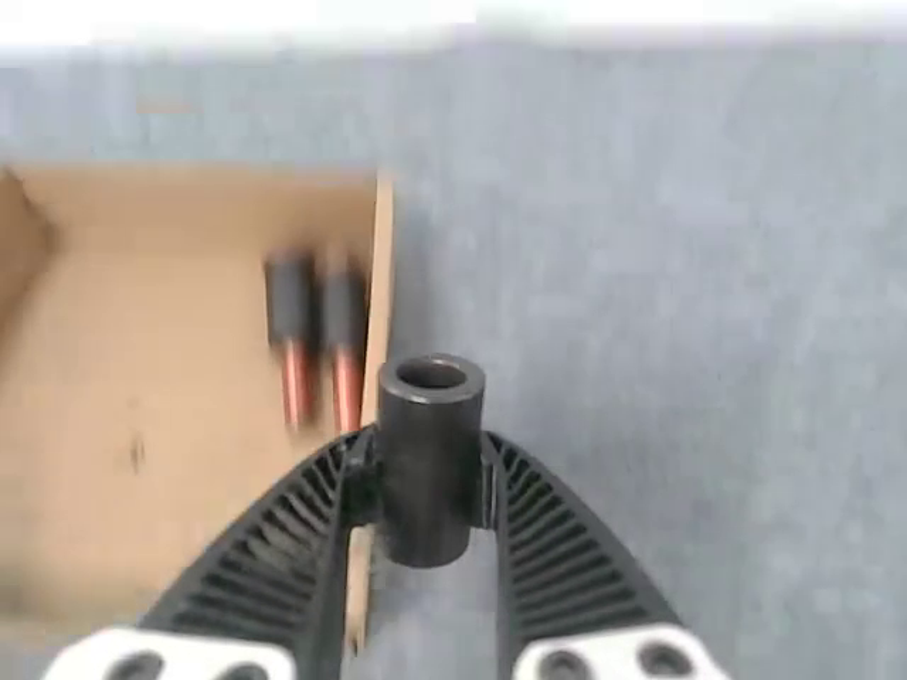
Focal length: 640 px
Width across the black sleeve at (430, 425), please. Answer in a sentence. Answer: It's about 0.7 inches across.
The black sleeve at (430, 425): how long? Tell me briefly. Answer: 1.6 inches or so.
